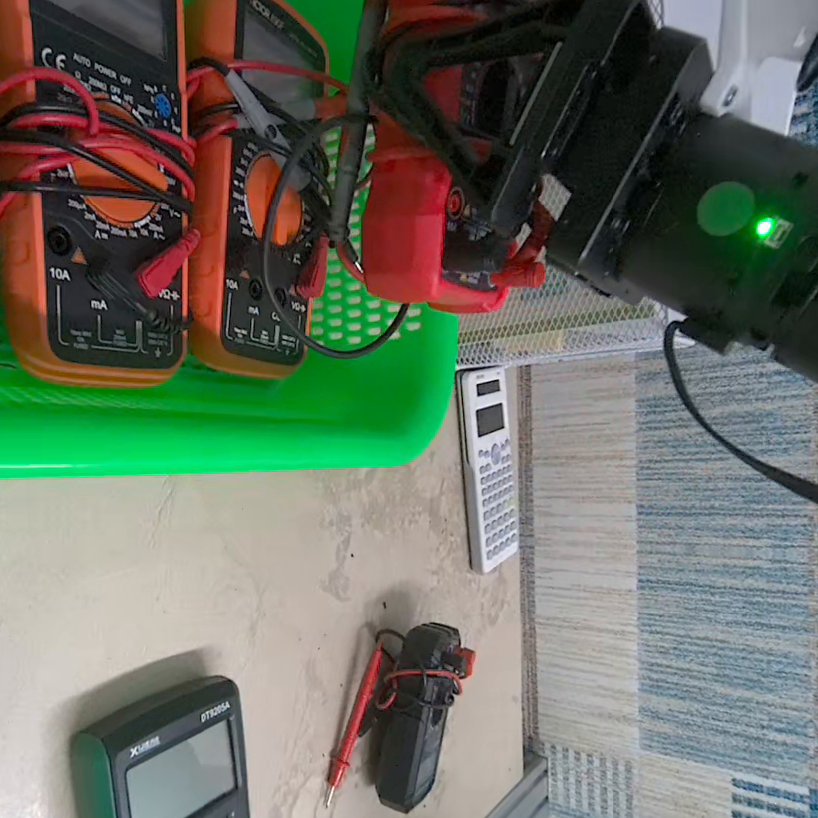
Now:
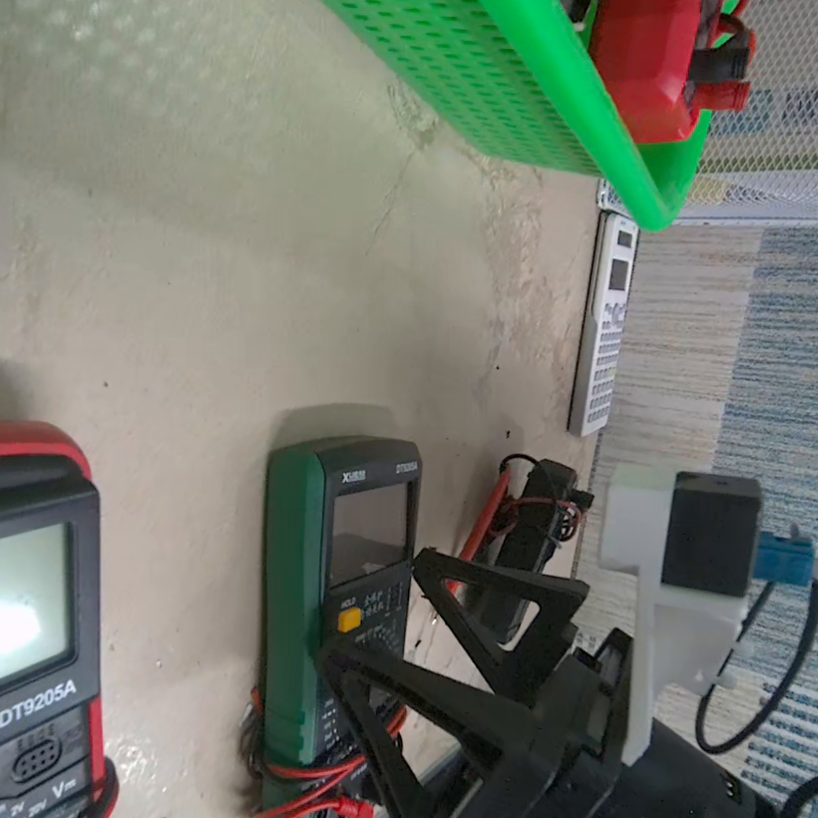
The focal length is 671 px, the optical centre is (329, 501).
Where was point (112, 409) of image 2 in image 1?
out of view
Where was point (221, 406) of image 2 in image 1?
[5, 721]
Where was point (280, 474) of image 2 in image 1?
[79, 756]
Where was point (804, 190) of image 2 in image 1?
[614, 339]
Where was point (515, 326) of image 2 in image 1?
[366, 511]
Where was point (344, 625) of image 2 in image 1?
out of view
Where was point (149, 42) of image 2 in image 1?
out of view
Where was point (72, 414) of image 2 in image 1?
out of view
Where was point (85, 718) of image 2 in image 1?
out of view
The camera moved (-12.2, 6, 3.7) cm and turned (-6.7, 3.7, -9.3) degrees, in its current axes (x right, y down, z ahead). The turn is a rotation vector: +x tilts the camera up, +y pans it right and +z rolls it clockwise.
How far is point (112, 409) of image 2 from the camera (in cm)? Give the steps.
Same point in image 1: out of view, so can't triangulate
Depth ≈ 19.7 cm
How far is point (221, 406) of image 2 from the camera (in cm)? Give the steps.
Same point in image 1: (5, 721)
Lens distortion: small, but non-square pixels can throw off triangulation
Depth ≈ 23.3 cm
